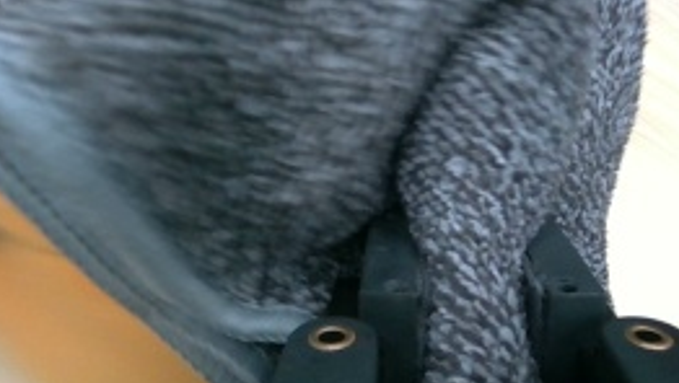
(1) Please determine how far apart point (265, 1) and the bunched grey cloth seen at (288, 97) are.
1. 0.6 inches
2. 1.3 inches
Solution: 1
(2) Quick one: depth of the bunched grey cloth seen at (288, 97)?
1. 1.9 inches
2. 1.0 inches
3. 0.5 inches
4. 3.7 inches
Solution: 4
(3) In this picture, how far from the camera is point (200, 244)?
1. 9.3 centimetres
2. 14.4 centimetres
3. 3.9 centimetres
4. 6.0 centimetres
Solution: 1
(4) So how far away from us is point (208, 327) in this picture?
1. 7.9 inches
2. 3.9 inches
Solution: 2
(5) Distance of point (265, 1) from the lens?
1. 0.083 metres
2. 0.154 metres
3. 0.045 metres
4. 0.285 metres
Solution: 1
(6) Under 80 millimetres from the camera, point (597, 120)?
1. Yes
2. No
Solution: 2
